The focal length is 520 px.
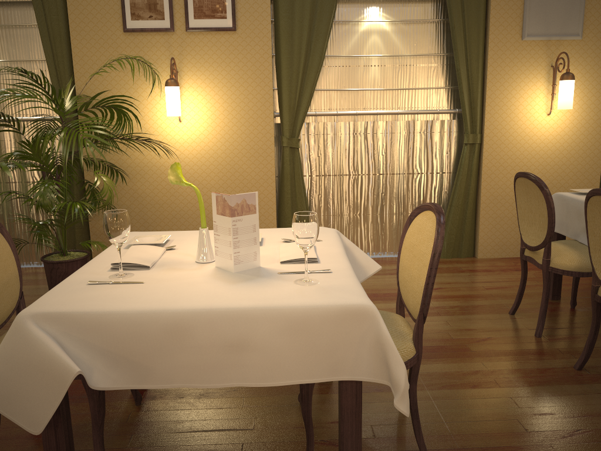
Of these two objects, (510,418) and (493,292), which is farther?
(493,292)

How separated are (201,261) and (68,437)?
0.71 meters

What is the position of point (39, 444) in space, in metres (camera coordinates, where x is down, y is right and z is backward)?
(0.89, -1.06, -2.12)

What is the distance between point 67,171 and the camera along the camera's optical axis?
4.41m

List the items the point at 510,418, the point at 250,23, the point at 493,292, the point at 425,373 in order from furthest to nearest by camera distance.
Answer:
the point at 250,23 → the point at 493,292 → the point at 425,373 → the point at 510,418

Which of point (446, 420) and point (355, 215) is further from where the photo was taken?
point (355, 215)

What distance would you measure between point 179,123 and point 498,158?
2.81 metres

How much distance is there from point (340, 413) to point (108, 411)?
126 cm

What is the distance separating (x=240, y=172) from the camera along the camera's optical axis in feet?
14.9

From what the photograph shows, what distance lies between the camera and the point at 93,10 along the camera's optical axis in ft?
13.9

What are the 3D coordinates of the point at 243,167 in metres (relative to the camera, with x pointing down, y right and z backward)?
(-0.50, -0.49, -4.54)

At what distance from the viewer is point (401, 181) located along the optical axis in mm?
4804

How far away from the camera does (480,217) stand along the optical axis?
15.5ft

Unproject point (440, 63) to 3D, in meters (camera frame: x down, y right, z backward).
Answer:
(-1.45, 1.25, -4.66)

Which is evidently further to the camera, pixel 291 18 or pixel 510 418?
pixel 291 18

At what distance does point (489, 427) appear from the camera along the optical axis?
217 centimetres

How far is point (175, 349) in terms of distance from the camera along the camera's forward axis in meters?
1.50

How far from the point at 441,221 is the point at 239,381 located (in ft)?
2.91

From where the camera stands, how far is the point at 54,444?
160 cm

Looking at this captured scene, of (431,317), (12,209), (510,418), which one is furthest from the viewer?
(12,209)

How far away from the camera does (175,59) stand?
434 cm

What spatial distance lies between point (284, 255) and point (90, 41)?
3267 mm

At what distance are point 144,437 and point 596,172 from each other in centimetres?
437
